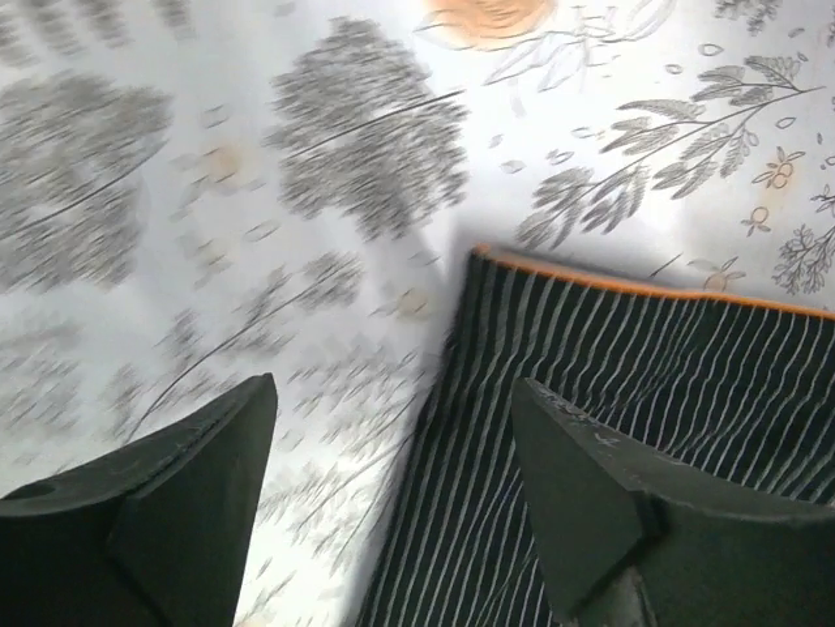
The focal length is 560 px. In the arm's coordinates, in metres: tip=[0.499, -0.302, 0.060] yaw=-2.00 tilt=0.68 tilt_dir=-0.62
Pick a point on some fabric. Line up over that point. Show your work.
Fabric: at (752, 385)
Going straight down, the gripper lands at: (376, 353)
Offset right in the image: about 0.130 m
Offset up in the image: about -0.013 m
Image right, in the arm's axes = (cos(yaw), sin(yaw)) = (cos(-2.00), sin(-2.00)) = (-0.416, -0.909)
Image up, in the arm's axes = (-sin(yaw), cos(yaw)) = (0.909, -0.416)
Move = offset right * image right + offset up * image up = 0.130 * (-0.416, -0.909) + (-0.013) * (0.909, -0.416) = (-0.066, -0.113) m
New position = tip + move = (0.499, -0.302) + (-0.066, -0.113) = (0.433, -0.415) m
Distance to move = sqrt((-0.066)^2 + (-0.113)^2) = 0.131 m
Lined up to begin with (within 0.02 m)? 0.131 >= 0.02, so no
